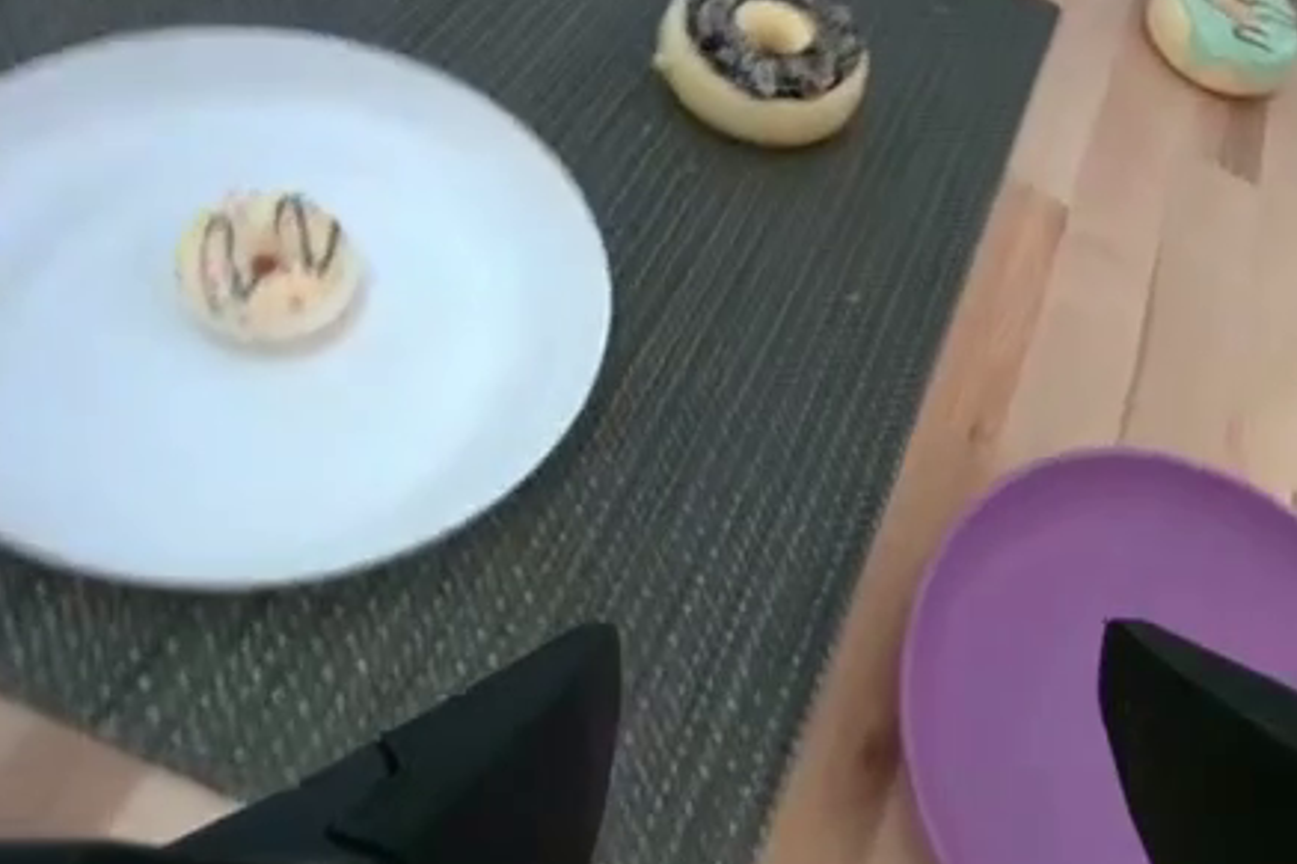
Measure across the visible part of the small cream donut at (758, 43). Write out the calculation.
Actual span: about 8.2 cm
Opposite edges: (659, 28), (864, 87)
Span in the image = sqrt((864 - 659)^2 + (87 - 28)^2) = 213 px
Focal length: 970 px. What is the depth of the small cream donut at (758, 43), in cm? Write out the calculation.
Distance = focal length * actual span / span in the image = 970 * 8.2 / 213 = 37.3 cm
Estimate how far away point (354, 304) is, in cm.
29.2
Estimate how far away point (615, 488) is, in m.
0.294
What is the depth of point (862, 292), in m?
0.359
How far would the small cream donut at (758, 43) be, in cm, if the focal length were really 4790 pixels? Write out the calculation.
Distance = focal length * actual span / span in the image = 4790 * 8.2 / 213 = 184.4 cm
